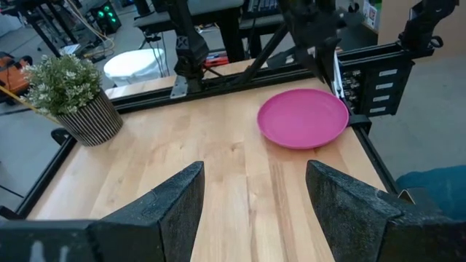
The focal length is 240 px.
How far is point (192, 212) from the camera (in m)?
0.085
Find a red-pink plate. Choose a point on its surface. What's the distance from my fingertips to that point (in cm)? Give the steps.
Where the fingertips would meet: at (256, 174), depth ≈ 11.0 cm
Red-pink plate: at (303, 116), depth ≈ 56.0 cm
Ahead = object depth - fingertip depth = 56.0 - 11.0 = 45.0 cm
Right of the fingertips ≈ 15.2 cm
Down from the fingertips ≈ -5.8 cm
Straight-line distance = sqrt(ahead^2 + right^2 + down^2) = sqrt(45.0^2 + 15.2^2 + (-5.8)^2) = 47.9 cm
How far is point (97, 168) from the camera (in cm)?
58.8
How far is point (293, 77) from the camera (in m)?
0.678
